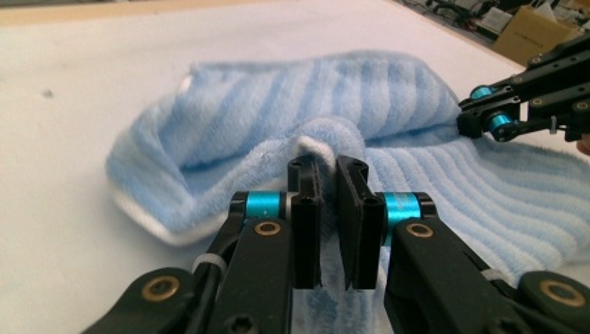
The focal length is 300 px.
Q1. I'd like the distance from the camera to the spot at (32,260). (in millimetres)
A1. about 121 mm

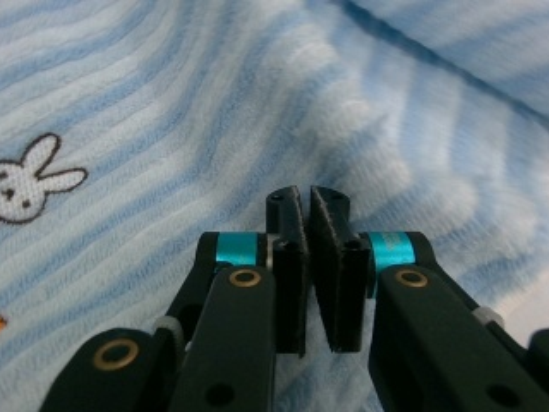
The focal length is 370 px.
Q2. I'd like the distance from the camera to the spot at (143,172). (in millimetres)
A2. about 109 mm

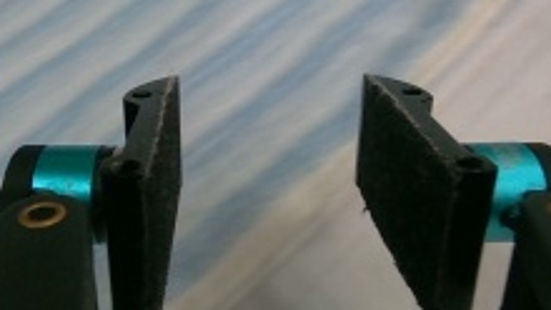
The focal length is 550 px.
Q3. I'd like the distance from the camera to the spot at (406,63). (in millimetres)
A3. about 159 mm

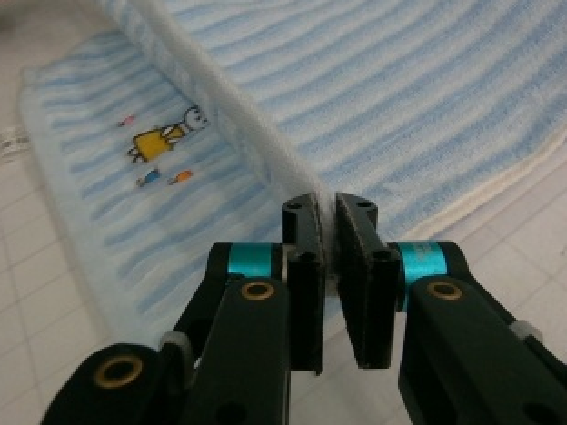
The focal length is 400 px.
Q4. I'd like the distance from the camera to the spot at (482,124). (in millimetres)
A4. about 178 mm

